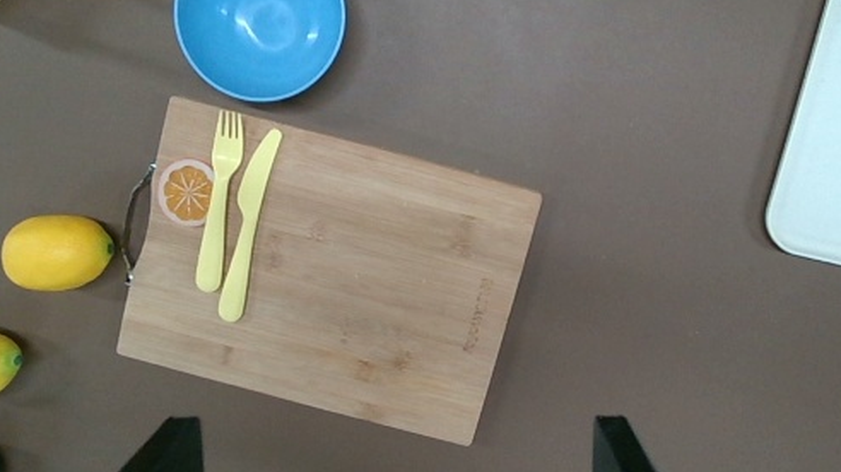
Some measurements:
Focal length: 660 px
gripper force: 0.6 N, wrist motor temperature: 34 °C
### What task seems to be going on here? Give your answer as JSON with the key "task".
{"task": "arranging or picking up toy food and kitchen items on a table"}

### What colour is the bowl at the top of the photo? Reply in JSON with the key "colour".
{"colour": "blue"}

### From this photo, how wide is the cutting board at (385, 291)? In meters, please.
0.324 metres

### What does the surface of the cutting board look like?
It has a light wood grain with some darker brown knots and marks.

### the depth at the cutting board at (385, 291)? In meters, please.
0.579 metres

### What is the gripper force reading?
0.6 N

